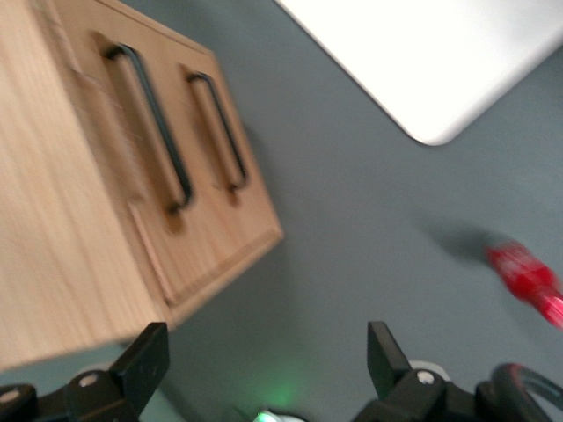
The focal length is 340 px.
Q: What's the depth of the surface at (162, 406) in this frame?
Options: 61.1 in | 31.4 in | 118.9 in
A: 31.4 in
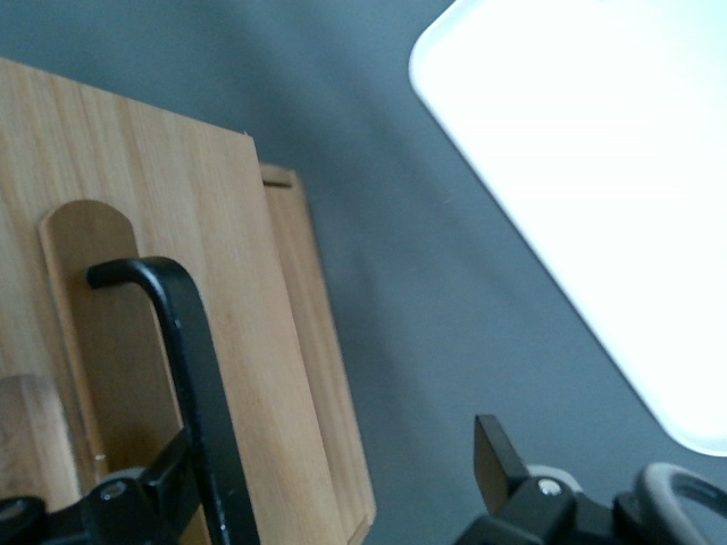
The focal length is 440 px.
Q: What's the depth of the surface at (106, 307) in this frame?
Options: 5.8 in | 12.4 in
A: 5.8 in
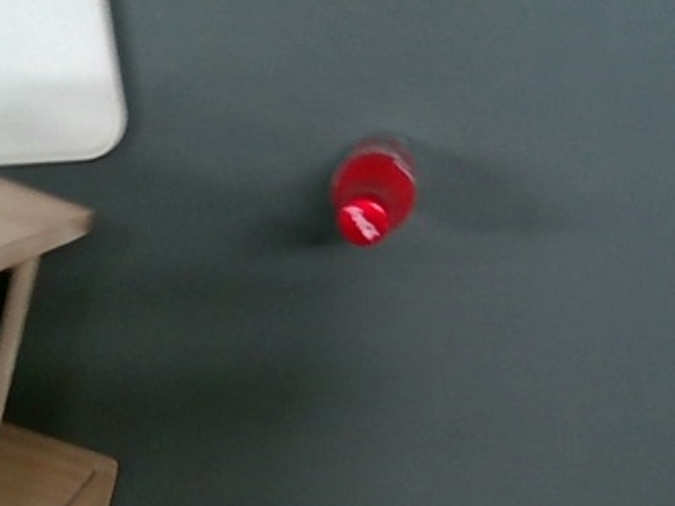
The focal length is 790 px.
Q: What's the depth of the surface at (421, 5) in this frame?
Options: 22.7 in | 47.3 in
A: 22.7 in
